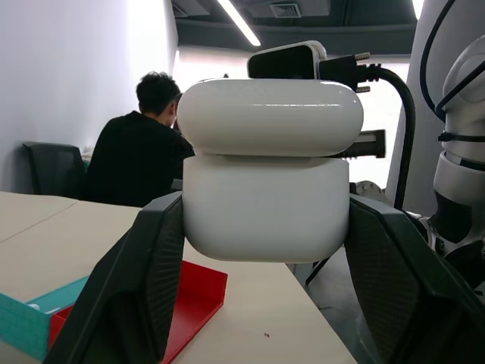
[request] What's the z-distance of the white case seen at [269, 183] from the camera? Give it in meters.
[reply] 0.085 meters
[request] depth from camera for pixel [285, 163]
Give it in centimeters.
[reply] 8.6 centimeters
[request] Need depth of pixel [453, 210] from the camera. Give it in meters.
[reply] 0.302 meters
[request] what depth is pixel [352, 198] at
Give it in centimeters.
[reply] 9.4 centimeters
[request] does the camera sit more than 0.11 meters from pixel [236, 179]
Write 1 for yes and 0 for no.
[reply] 0
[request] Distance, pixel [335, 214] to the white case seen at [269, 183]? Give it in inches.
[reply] 0.8 inches
